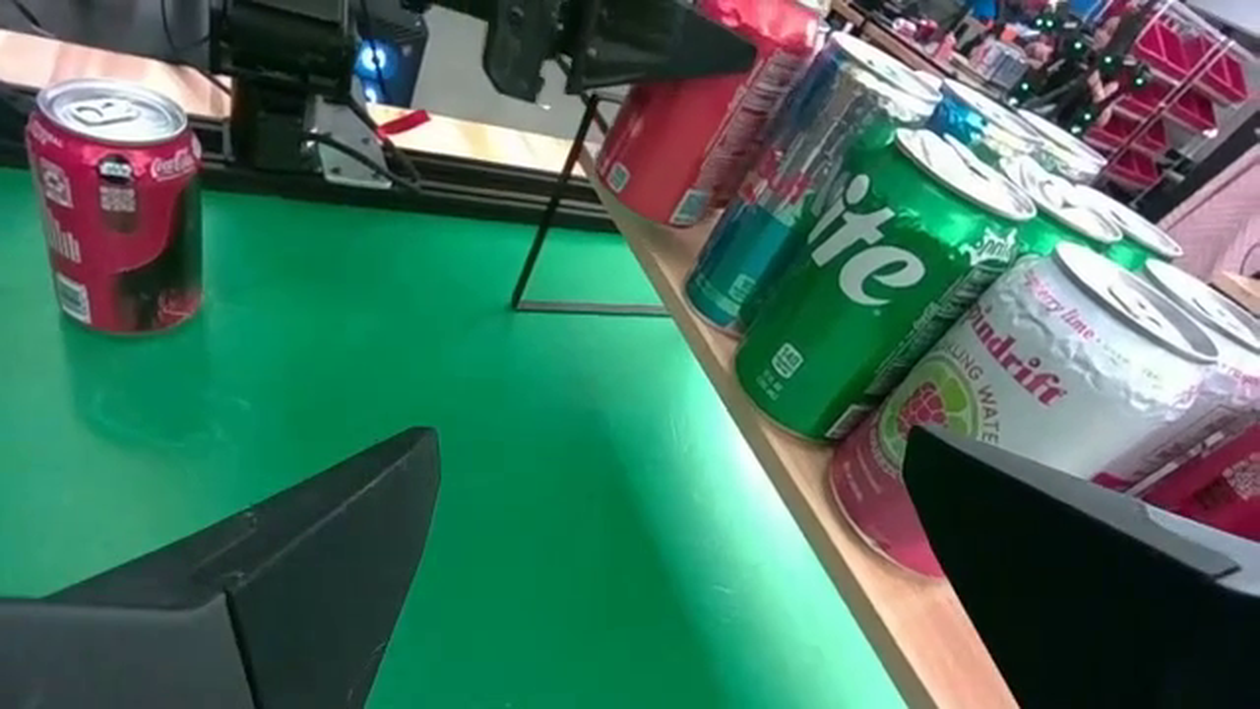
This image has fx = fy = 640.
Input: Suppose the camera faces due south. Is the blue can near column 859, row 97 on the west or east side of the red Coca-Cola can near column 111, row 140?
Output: West
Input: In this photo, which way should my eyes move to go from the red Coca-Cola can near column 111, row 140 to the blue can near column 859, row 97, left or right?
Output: Right
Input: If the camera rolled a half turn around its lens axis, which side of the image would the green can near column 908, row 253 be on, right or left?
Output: Left
